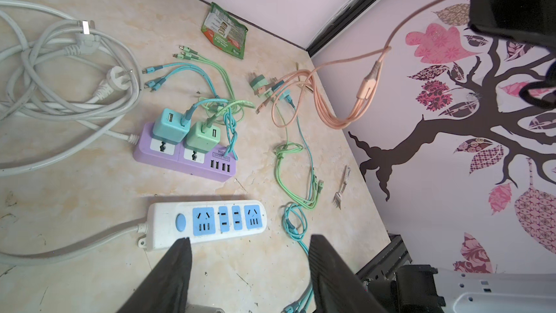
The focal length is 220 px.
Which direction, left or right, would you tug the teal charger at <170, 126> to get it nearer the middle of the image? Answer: Right
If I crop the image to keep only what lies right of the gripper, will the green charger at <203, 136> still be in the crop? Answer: No
